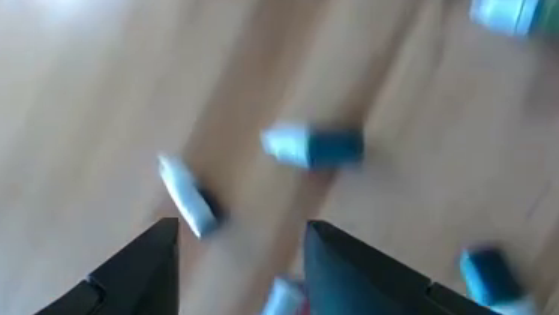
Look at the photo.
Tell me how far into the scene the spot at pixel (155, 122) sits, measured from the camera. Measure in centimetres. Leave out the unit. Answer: 29.2
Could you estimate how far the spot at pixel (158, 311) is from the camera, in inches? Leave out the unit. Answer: 3.0
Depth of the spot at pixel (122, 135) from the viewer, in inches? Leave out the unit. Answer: 11.7
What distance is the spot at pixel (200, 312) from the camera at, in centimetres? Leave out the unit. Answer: 25.9
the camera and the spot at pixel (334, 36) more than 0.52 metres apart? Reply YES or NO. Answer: NO.
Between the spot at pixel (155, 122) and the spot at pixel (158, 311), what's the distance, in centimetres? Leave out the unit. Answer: 22.9
